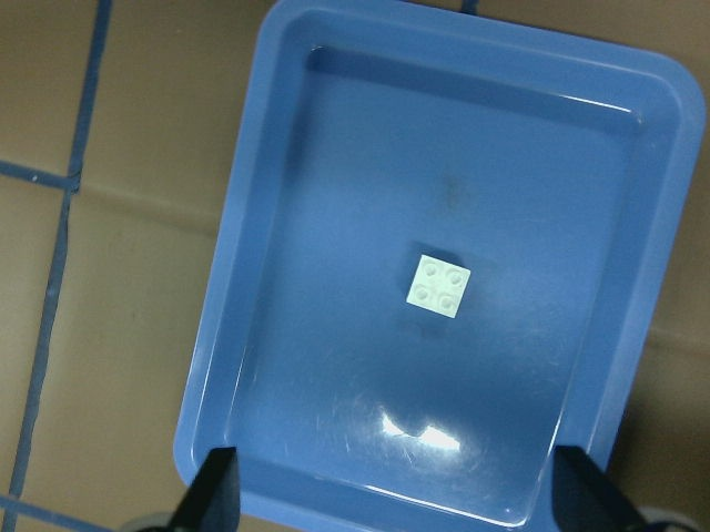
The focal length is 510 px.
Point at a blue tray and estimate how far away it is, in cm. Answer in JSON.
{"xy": [521, 155], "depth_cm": 33.0}
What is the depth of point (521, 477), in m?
0.346
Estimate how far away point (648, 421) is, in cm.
33.7
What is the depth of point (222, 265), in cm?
31.9
